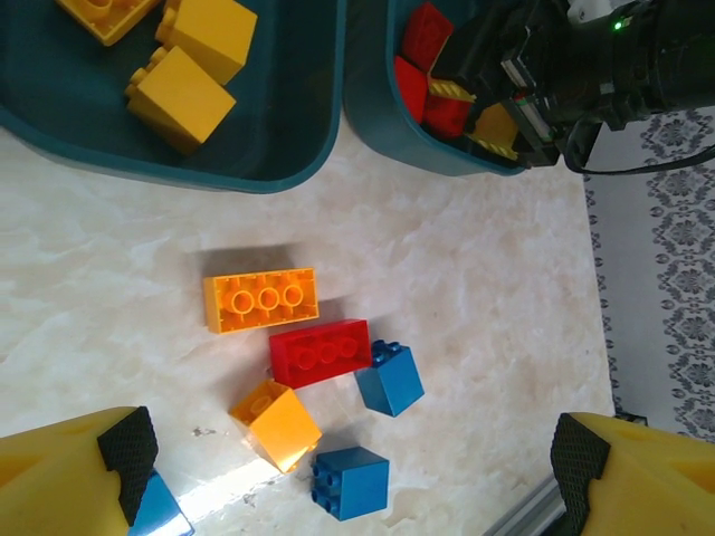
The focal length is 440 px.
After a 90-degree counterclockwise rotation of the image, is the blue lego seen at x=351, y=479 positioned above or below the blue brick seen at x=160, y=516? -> Above.
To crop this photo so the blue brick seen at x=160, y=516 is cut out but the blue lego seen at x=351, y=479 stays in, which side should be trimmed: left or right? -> Left.
